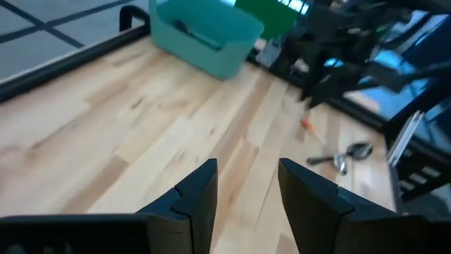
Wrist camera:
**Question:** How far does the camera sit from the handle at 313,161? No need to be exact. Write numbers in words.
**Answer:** Fifty centimetres

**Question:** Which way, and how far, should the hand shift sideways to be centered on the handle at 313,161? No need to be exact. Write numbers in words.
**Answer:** Eighteen centimetres right

